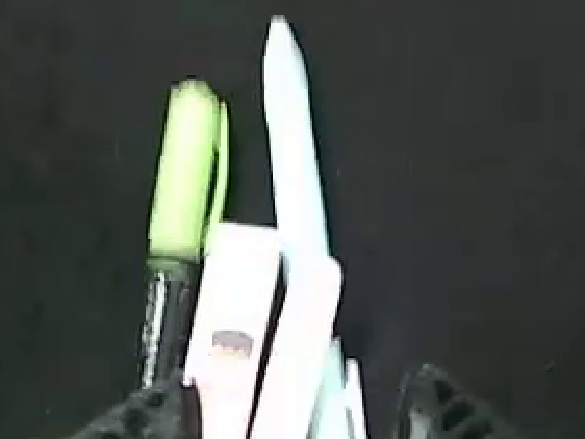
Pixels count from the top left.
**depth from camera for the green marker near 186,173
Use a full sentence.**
The green marker near 186,173 appears at a camera distance of 22.7cm.

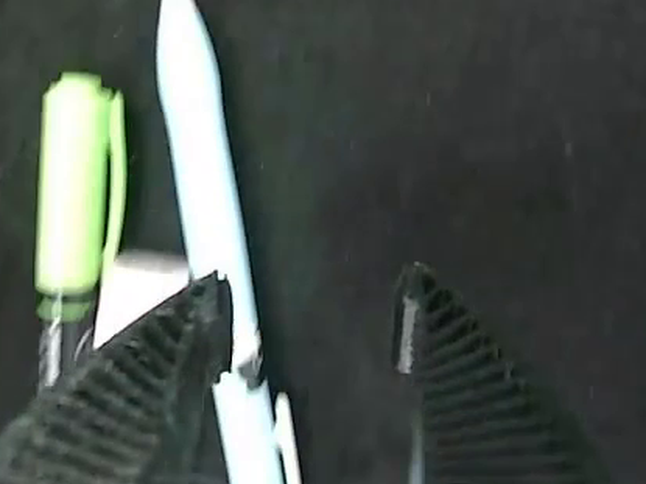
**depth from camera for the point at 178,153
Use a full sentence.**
The point at 178,153 appears at a camera distance of 14.2cm.

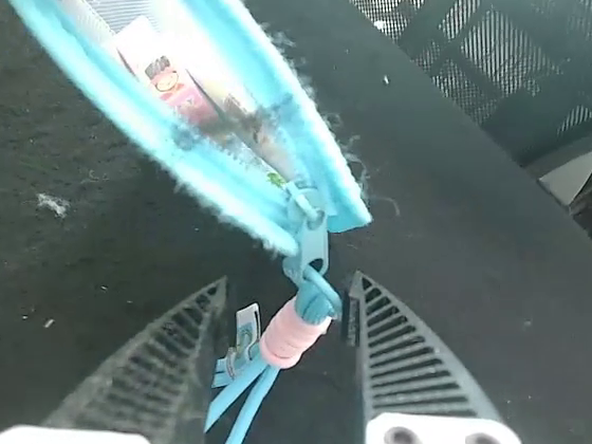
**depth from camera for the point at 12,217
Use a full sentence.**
The point at 12,217 appears at a camera distance of 22.4cm.

